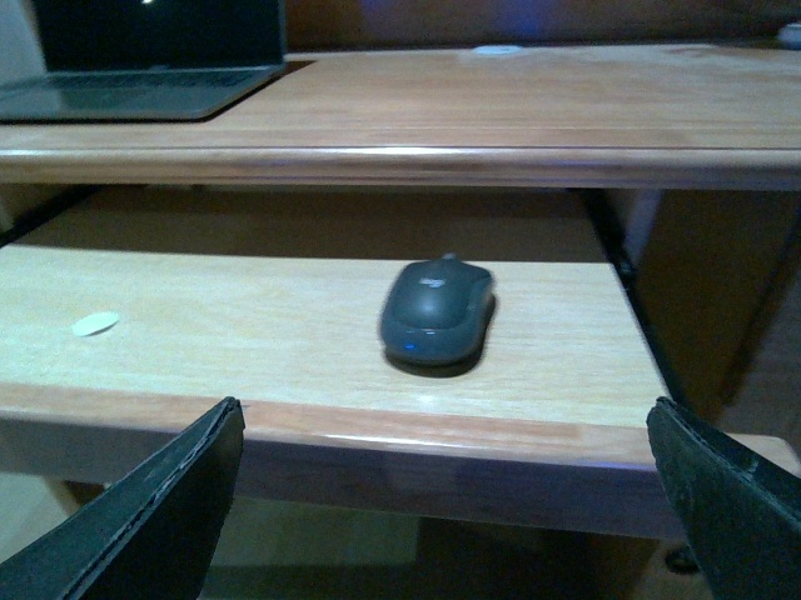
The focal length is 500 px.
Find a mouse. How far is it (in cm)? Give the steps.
Location: (437, 310)
Edge pixels: (386, 296), (486, 329)
Span in the image = √((486 - 386)² + (329 - 296)²) = 105 px
Real span ≈ 5.8 cm
Depth = focal length · real span / span in the image = 500 · 5.8 / 105 = 27.6 cm
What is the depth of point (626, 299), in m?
0.313
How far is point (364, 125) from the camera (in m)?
0.379
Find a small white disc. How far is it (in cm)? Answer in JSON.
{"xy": [95, 324], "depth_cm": 32.0}
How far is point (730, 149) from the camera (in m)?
0.304
